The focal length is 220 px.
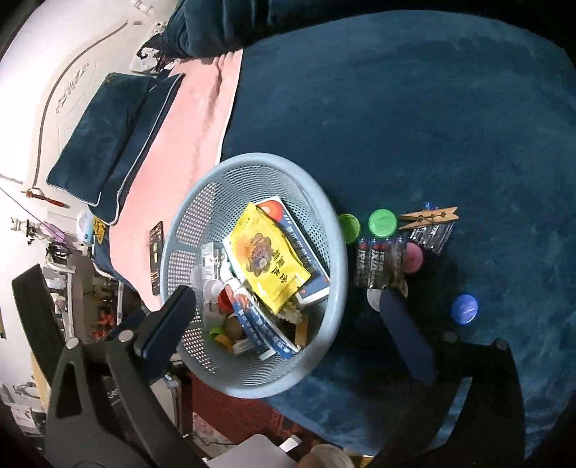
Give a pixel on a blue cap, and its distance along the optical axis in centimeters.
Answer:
[464,309], 13.5 centimeters

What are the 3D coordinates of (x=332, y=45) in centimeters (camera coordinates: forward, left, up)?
(30.5, -9.1, 34.9)

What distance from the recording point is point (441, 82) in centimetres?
18.6

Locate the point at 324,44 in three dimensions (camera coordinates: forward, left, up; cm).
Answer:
(31.6, -7.9, 36.3)

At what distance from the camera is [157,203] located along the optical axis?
0.477 m

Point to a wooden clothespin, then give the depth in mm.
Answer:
(428,217), 171 mm

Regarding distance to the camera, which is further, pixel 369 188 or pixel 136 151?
pixel 136 151

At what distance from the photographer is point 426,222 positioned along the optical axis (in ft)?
0.567

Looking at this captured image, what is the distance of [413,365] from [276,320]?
15.7 centimetres

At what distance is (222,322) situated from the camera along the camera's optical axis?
0.253 meters

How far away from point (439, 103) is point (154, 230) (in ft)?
1.899

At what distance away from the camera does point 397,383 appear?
155 mm

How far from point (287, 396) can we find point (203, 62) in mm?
978

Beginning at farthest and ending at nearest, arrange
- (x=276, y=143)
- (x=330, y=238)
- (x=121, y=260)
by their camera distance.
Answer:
(x=121, y=260) > (x=276, y=143) > (x=330, y=238)

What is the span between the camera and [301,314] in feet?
0.645

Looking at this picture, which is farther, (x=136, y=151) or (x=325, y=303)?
(x=136, y=151)

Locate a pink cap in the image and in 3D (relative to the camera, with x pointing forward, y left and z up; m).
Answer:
(414, 257), at (0.175, -0.117, -0.025)

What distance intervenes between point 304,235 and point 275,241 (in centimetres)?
5.5

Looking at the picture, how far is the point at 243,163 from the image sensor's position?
233mm

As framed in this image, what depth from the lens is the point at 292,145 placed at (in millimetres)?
295
